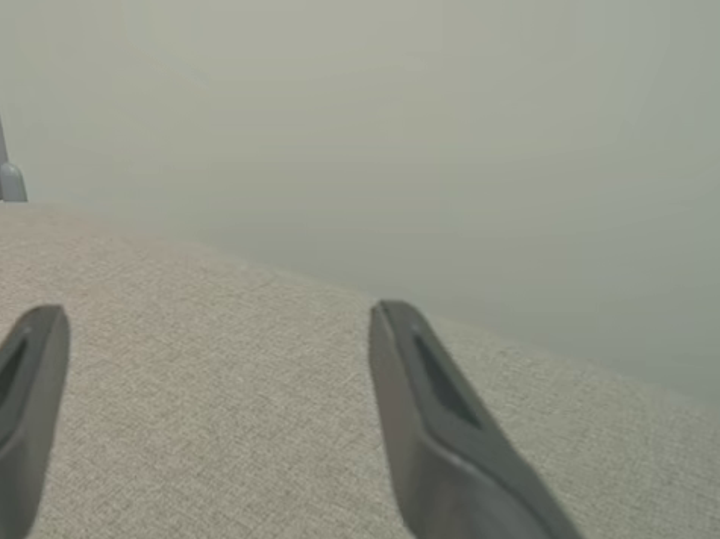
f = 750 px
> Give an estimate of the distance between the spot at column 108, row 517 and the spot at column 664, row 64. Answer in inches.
About 19.2 in.
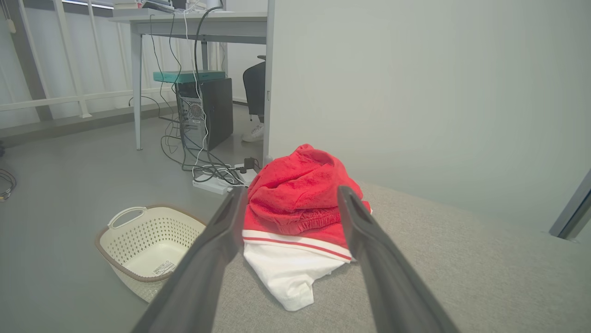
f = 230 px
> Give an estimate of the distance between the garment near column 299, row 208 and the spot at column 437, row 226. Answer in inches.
About 10.7 in.
